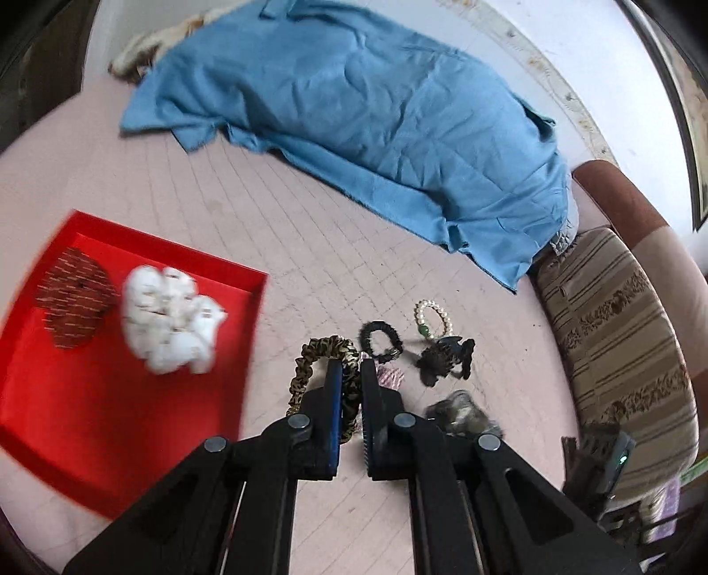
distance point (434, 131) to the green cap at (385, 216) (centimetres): green cap not found
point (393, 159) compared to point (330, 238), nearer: point (330, 238)
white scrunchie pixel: (171, 319)
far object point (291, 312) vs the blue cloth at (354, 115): blue cloth at (354, 115)
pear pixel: no pear in view
